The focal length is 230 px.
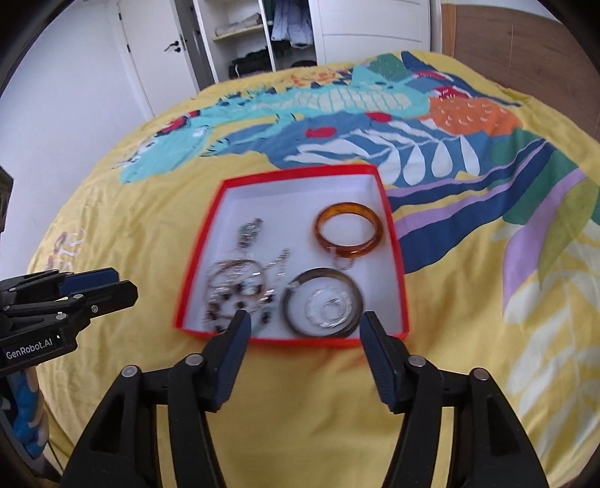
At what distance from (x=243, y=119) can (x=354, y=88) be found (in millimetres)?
360

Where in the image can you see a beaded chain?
[240,285]

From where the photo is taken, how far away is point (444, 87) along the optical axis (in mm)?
425

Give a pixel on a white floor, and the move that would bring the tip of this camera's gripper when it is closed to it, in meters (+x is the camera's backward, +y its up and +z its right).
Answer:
[287, 216], offset (-0.152, 0.086, -0.022)

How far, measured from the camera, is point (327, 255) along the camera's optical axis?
0.243 meters

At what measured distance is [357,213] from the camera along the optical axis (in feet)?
0.875

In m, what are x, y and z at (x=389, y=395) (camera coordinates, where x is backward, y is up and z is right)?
(-0.066, -0.048, 0.029)

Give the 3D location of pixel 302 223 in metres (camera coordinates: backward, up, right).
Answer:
(-0.272, 0.038, -0.004)

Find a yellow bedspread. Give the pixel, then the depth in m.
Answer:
(488, 338), 0.145 m

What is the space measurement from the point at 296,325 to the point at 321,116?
0.445 m

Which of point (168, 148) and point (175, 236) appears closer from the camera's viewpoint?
point (175, 236)

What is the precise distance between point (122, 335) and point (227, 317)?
162mm

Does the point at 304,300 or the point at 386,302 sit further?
the point at 304,300

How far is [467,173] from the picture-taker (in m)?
0.273

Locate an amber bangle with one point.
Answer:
(350,230)

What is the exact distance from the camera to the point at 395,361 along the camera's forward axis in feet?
0.242

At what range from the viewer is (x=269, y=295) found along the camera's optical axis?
0.224m

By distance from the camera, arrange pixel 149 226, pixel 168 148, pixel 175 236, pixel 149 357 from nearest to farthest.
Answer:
1. pixel 149 357
2. pixel 175 236
3. pixel 149 226
4. pixel 168 148

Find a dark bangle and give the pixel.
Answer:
(323, 302)

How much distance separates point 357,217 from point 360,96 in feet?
1.529

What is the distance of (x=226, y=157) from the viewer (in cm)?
39.5

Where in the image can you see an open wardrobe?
[270, 38]

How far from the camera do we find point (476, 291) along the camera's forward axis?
0.569 ft
